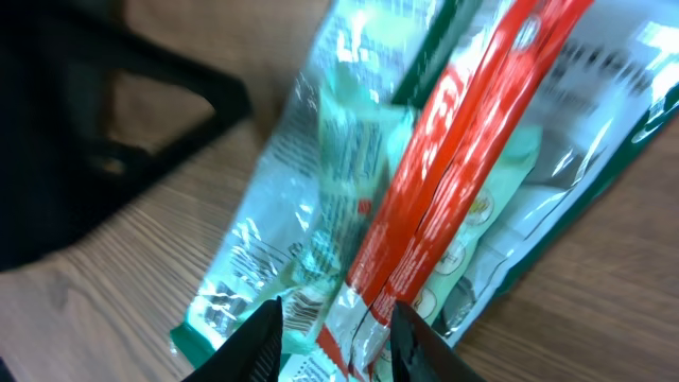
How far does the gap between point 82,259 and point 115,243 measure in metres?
0.066

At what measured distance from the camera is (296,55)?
187mm

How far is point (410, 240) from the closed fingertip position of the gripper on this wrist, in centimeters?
3.5

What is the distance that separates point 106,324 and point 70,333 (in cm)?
7.7

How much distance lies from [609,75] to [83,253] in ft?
1.311

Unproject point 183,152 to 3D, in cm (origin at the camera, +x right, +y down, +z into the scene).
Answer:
(-5.0, -1.3, 11.2)

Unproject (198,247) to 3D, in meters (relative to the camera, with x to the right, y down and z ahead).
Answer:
(-0.092, 0.038, 0.231)

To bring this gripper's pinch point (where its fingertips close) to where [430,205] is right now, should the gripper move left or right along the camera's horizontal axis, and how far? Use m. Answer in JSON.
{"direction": "right", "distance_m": 0.030}

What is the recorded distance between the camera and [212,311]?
0.195 meters

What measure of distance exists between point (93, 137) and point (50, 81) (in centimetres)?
26.5

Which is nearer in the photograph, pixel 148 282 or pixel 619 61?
pixel 619 61

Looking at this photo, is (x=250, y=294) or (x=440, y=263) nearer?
(x=440, y=263)

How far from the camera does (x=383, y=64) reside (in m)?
0.143

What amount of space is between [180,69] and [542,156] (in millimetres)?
127

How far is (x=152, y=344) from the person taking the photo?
26.2 cm

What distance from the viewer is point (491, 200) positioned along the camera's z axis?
112 mm

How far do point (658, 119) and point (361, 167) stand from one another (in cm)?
9.5

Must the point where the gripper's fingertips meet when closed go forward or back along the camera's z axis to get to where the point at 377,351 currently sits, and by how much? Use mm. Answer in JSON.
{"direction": "forward", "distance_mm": 23}

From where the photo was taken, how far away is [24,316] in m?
0.400

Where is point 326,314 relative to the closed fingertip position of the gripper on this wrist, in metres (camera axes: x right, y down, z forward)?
(-0.004, 0.014, 0.041)

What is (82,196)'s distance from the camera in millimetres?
81

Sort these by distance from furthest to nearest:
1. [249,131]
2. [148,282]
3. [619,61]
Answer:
[148,282]
[249,131]
[619,61]

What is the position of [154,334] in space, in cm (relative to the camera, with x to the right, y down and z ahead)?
(-13.9, 11.0, 26.1)

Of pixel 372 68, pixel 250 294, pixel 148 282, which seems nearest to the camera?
pixel 372 68

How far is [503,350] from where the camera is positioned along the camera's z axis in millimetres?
135

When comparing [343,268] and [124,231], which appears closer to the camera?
[343,268]

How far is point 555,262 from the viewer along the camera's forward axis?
125 millimetres
